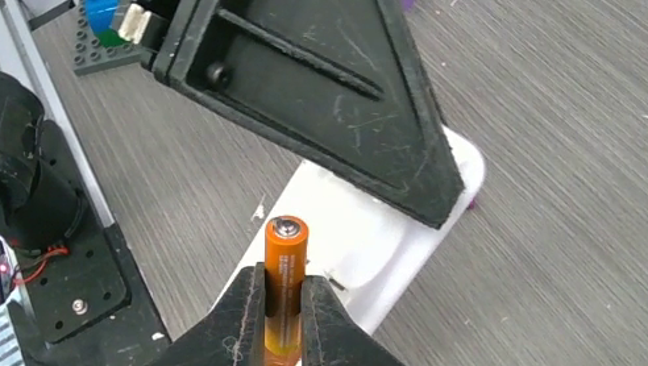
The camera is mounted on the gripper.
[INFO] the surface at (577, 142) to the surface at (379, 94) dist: 31 centimetres
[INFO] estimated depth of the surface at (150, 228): 43 centimetres
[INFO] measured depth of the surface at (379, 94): 15 centimetres
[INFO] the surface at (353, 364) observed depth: 8 centimetres
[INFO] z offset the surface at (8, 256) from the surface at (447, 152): 29 centimetres
